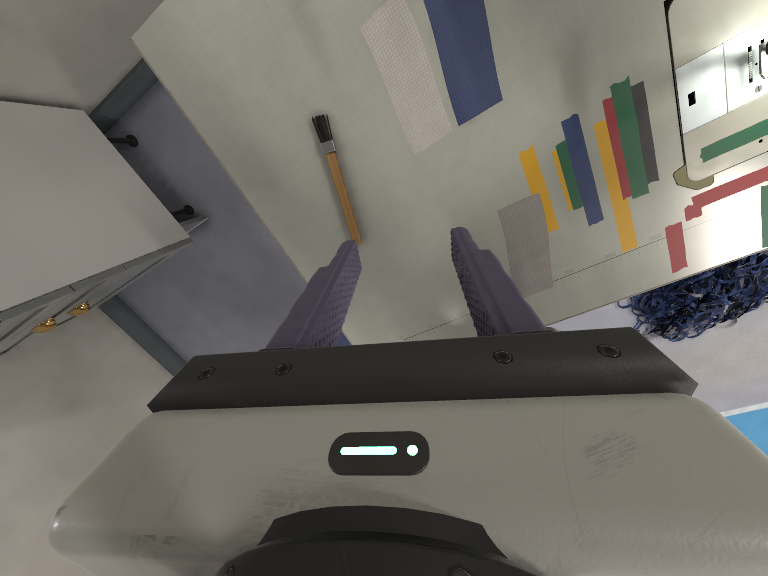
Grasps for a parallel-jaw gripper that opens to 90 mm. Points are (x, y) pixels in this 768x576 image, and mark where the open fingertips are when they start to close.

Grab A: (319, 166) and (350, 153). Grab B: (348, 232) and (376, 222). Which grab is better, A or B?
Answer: A

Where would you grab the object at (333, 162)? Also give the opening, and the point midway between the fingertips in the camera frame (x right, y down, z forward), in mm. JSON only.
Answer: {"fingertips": [[328, 188], [354, 180]], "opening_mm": 34, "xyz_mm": [-53, -129, 347]}

